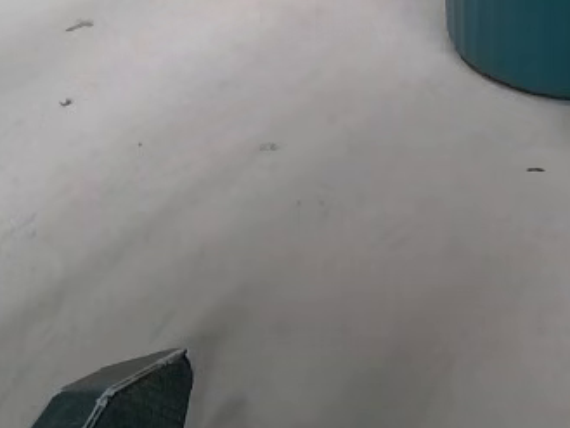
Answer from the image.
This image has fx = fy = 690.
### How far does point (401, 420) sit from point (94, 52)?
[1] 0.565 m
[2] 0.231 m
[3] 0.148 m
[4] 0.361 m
3

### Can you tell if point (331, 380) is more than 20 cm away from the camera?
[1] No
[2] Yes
1

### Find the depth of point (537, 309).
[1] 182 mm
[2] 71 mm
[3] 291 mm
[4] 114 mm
4

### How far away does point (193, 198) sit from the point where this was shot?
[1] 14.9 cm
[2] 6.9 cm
1

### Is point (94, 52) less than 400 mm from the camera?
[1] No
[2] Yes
2

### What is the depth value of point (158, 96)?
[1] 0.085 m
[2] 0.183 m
2

